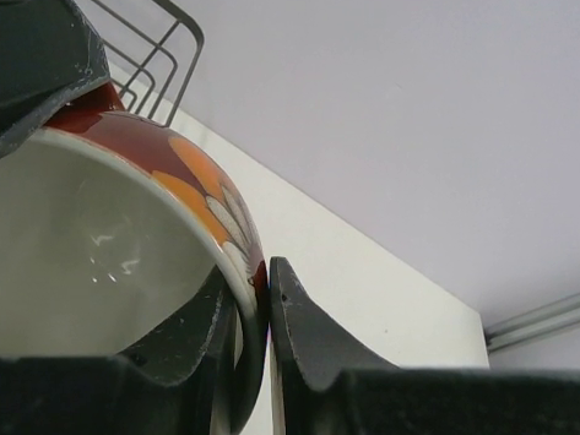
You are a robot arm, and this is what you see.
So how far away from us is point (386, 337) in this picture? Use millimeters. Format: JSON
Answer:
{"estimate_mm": 553}
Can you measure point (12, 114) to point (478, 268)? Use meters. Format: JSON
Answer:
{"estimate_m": 0.644}
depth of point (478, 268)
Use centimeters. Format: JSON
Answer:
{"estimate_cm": 65.0}
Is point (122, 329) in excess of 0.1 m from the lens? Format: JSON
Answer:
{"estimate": true}
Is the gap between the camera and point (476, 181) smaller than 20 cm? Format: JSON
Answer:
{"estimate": false}
